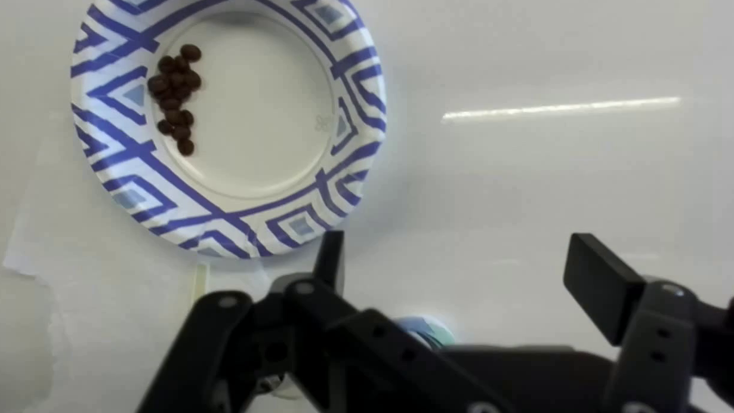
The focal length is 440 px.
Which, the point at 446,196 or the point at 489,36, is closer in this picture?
the point at 489,36

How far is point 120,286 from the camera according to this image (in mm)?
271

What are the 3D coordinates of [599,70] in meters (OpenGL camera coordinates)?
(0.119, 0.070, -0.224)

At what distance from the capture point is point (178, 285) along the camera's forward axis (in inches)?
10.56

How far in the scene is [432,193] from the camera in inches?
9.67

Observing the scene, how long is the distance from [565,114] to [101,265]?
0.281 metres

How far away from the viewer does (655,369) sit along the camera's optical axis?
0.079 meters

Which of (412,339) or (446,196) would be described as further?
(446,196)

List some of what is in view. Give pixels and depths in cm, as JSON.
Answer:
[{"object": "thin sheet", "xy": [106, 311], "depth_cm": 27.7}, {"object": "bowl", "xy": [255, 114], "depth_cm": 23.8}]

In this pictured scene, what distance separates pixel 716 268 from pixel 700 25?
0.135 metres

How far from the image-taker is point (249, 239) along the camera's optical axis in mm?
228

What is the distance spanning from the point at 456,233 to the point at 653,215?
4.30 inches

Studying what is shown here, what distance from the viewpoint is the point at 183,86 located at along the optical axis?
233 millimetres

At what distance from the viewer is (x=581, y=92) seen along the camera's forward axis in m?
0.227

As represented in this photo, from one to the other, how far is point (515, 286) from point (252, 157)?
0.170m

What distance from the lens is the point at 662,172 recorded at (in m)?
0.236

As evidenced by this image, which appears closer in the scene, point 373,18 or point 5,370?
point 373,18

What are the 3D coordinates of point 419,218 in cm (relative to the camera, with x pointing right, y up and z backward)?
(3.0, -0.7, -25.0)
